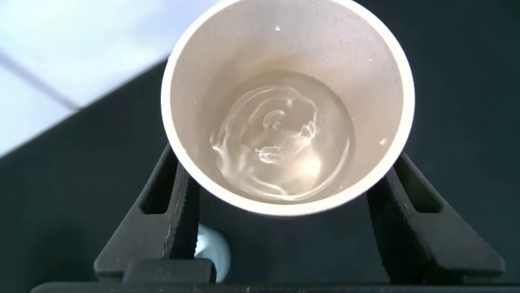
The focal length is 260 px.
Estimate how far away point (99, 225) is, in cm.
31.5
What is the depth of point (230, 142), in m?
0.131
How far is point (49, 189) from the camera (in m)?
0.337
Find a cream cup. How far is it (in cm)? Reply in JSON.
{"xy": [286, 49], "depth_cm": 11.4}
